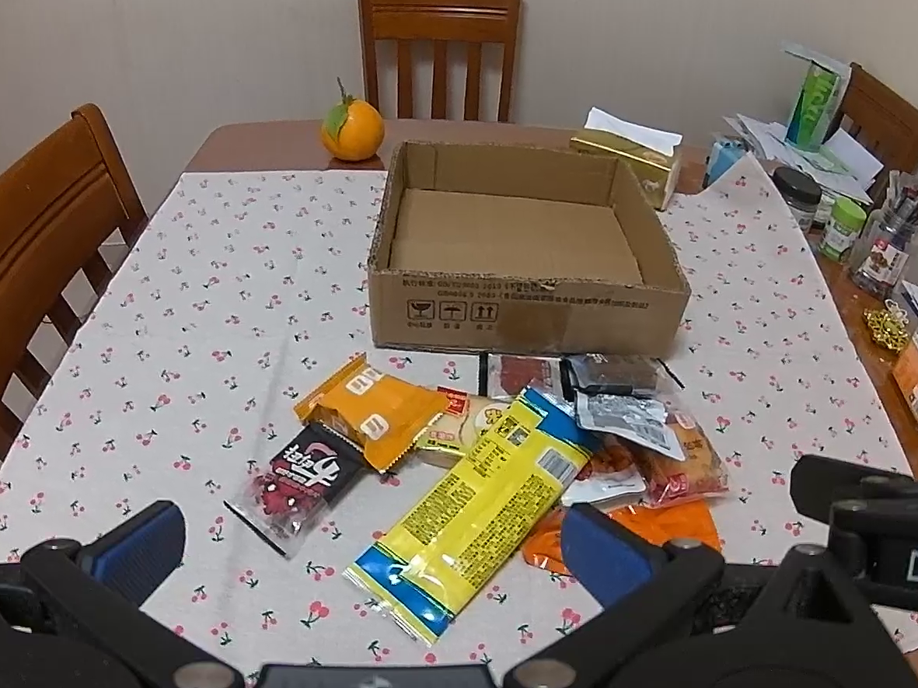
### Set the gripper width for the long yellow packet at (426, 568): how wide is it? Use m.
0.064 m

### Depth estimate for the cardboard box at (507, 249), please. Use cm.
54.3 cm

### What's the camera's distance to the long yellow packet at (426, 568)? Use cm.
32.6 cm

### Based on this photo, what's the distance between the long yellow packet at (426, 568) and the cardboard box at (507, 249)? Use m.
0.334 m

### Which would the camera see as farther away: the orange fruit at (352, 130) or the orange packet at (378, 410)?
the orange fruit

